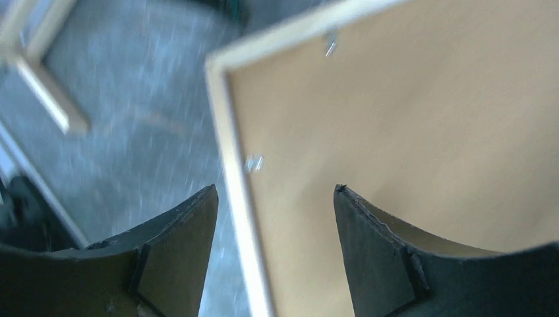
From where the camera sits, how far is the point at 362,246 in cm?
10.0

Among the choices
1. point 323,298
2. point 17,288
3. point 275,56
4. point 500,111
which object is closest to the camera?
point 17,288

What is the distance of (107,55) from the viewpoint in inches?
12.80

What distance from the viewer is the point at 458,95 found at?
0.20 metres

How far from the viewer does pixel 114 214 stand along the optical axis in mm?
304

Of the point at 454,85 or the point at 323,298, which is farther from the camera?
the point at 323,298

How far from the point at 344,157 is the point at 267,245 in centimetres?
9.5

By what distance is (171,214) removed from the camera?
0.10 m

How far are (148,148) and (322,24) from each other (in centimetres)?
20.7

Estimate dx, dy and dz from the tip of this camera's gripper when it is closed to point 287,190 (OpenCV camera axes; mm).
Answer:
(9, 8, 83)

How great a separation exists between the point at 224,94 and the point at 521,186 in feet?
0.76

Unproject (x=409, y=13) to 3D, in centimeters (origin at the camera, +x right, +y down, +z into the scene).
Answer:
(9.8, -10.9, 21.1)

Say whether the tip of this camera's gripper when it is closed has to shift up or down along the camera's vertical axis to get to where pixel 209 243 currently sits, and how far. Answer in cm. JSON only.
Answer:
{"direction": "down", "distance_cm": 2.1}

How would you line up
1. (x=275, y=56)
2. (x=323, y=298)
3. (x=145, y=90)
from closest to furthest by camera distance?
(x=323, y=298), (x=275, y=56), (x=145, y=90)

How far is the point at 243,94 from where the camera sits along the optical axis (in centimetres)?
25.3

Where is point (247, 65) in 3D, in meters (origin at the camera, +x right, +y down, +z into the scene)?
(-0.027, -0.083, 0.254)

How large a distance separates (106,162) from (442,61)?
335mm

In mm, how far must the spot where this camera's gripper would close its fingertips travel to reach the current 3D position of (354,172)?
92

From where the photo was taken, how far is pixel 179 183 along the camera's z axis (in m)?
0.28

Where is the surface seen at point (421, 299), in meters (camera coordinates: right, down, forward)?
(0.031, 0.030, 0.060)

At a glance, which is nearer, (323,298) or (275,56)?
(323,298)

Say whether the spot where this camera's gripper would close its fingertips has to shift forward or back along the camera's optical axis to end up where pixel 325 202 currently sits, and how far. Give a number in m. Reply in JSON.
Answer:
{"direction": "forward", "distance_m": 0.075}

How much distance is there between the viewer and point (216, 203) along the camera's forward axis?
146mm

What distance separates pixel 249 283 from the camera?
0.24 m

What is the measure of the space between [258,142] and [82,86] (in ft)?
0.80

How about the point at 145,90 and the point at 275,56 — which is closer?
the point at 275,56

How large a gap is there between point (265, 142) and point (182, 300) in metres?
0.16
